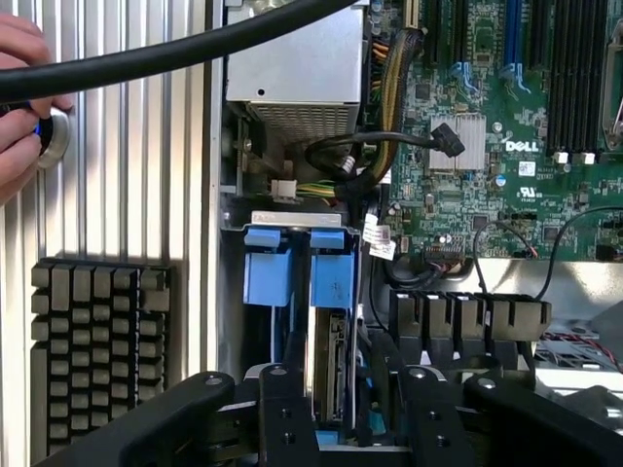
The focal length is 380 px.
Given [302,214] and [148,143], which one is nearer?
[302,214]

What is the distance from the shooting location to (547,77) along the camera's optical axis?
1.014 ft

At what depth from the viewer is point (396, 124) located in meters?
0.241

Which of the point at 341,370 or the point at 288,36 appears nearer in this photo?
the point at 288,36

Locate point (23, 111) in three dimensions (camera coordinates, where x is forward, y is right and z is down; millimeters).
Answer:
(304, -231, -102)

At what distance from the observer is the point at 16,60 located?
0.288 metres

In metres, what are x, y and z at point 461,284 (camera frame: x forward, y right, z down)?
(0.330, 0.130, 0.041)

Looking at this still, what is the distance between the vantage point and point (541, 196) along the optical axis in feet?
1.038

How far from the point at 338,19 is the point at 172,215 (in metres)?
0.245

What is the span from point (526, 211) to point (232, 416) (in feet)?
1.003

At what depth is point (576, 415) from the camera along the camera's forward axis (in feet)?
0.286

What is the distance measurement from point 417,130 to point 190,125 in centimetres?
20.2

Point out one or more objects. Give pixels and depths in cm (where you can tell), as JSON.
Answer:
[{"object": "disk", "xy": [332, 366], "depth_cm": 19.8}, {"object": "thick cable", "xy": [195, 49]}, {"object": "black keyboard", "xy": [96, 351], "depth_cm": 33.0}]

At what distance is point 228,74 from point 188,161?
191mm

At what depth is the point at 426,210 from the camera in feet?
1.058

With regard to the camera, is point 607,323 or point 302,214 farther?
point 607,323

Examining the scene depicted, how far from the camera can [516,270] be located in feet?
1.084

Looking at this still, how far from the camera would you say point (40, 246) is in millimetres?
365
